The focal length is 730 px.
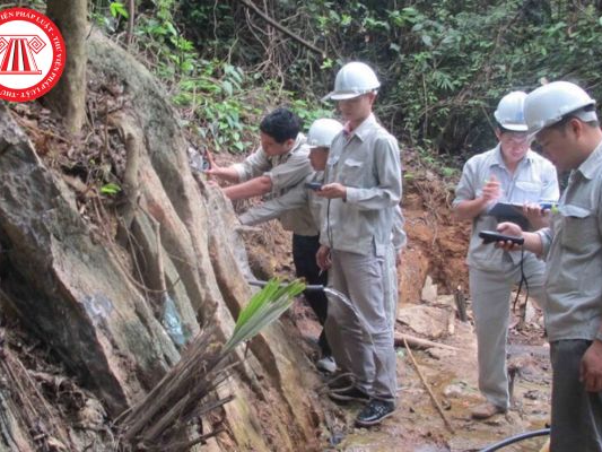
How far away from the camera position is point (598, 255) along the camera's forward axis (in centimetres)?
282

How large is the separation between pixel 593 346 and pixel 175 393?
1627 millimetres

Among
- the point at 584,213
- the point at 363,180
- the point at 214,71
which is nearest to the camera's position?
the point at 584,213

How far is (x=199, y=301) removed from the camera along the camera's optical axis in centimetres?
397

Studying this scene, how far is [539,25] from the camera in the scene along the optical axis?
1024cm

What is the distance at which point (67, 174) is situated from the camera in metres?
3.30

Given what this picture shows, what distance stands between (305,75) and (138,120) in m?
6.92

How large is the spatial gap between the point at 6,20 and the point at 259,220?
2617 mm

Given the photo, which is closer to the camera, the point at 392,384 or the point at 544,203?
the point at 544,203

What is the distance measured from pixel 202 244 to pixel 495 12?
782 cm

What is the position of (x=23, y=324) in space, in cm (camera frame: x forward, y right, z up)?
(283, -108, -39)

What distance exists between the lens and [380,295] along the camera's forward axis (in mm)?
4722

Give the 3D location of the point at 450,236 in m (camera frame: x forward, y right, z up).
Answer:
(9.30, 1.91, -0.14)

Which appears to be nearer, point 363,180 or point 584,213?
point 584,213

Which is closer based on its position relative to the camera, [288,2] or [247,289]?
[247,289]

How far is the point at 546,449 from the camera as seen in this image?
3.80m

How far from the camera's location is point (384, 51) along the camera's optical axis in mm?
11788

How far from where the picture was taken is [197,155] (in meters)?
5.31

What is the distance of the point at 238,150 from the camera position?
766cm

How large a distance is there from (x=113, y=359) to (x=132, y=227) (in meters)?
0.82

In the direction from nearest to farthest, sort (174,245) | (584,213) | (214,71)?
1. (584,213)
2. (174,245)
3. (214,71)

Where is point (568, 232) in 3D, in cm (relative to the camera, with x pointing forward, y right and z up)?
(288, 106, -2)

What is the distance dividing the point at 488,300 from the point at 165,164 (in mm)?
2267
